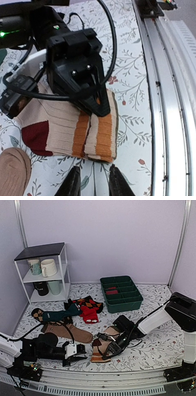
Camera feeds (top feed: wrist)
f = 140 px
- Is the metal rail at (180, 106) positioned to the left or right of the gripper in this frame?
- right
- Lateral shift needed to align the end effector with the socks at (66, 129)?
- left 4.0cm
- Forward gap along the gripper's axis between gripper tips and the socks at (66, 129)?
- roughly 9.7cm
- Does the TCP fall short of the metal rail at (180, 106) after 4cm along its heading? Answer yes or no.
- yes
